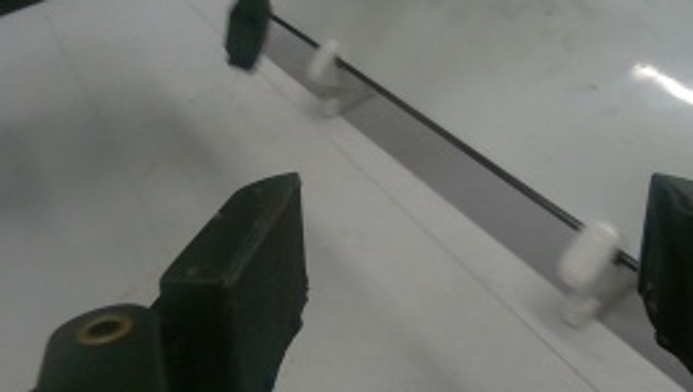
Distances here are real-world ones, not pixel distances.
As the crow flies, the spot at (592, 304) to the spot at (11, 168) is 31.4 cm.
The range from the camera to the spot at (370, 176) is 26.5 cm.
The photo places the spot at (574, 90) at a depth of 18.8 cm.
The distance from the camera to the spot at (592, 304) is 18.4 cm.
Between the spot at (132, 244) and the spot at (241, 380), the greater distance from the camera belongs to the spot at (132, 244).
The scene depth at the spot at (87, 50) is 42.5 cm.
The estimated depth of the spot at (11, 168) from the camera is 34.1 cm.
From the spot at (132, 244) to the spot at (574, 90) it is 20.4 cm.
